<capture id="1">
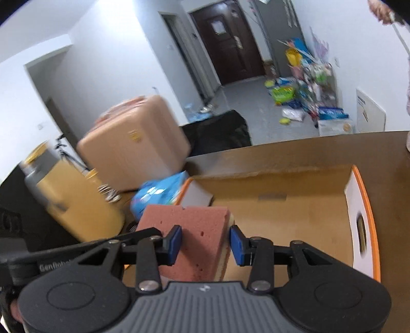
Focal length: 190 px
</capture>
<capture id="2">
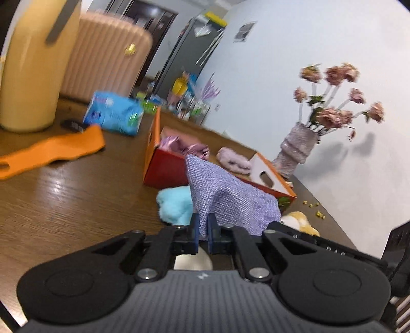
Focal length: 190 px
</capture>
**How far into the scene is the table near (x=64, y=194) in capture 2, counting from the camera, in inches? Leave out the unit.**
7.6

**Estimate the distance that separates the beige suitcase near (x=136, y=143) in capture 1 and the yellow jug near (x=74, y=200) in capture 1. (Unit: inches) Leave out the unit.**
8.1

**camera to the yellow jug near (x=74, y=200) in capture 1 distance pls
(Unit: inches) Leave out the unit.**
14.5

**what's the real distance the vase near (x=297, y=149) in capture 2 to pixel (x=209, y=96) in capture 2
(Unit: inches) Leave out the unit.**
70.1

